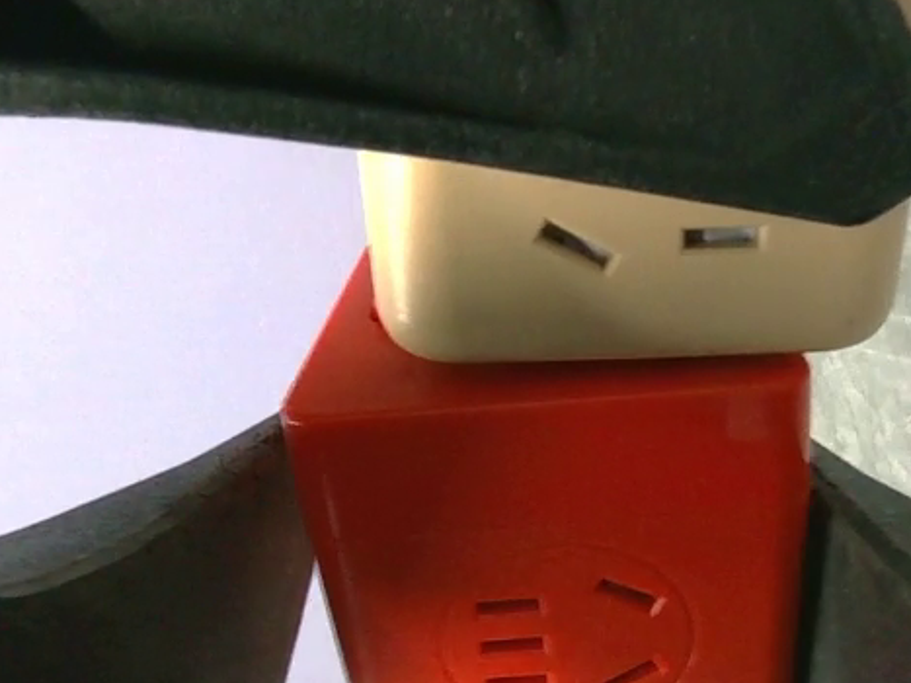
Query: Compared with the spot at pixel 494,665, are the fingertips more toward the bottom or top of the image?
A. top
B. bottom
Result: A.
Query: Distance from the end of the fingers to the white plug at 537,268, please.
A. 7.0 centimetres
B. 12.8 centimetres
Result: A.
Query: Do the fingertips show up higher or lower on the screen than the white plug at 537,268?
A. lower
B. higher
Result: A.
